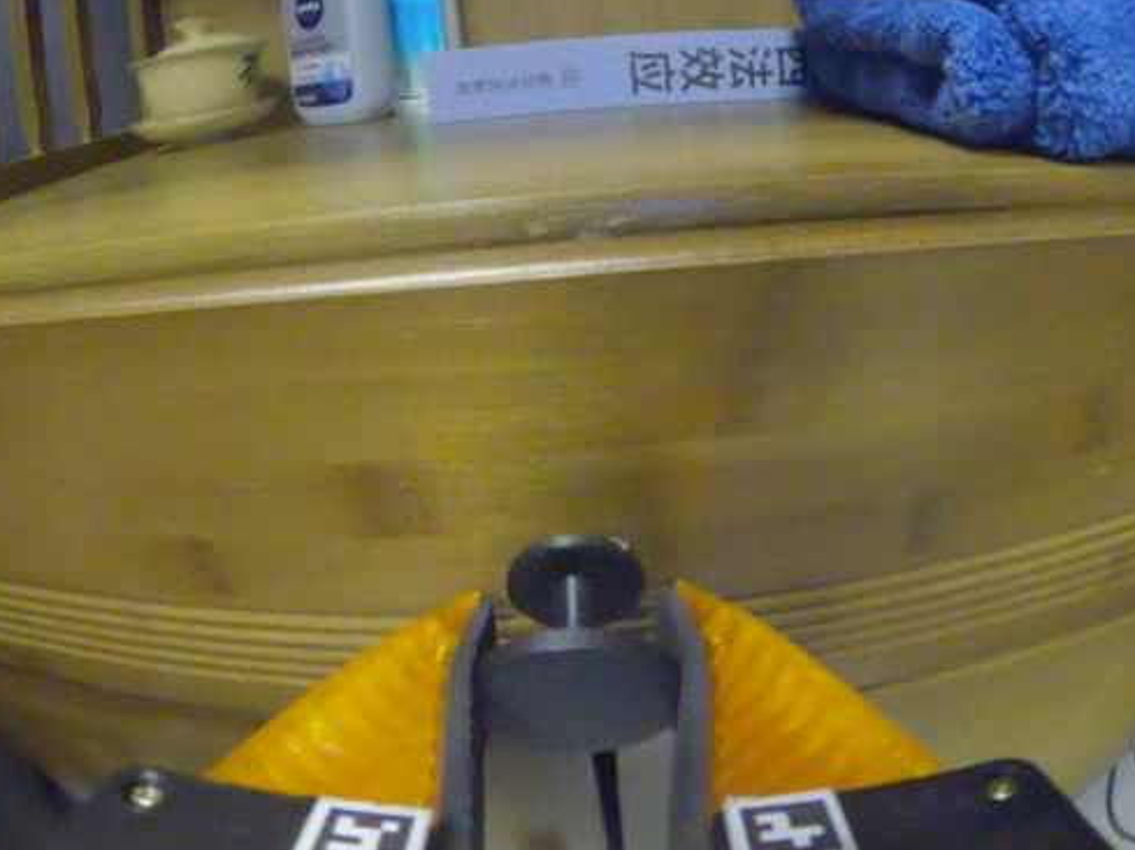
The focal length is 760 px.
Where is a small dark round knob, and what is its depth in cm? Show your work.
Position in the image: (572, 586)
Opposite edges: (509, 581), (644, 581)
Size in the image = 644 - 509 = 135 px
Physical size ≈ 2.6 cm
Distance = focal length * physical size / size in the image = 760 * 2.6 / 135 = 14.6 cm
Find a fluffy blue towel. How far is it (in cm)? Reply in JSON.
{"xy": [1087, 52], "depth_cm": 12.4}
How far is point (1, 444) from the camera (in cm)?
13.3
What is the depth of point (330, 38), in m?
0.356
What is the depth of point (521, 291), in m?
0.126
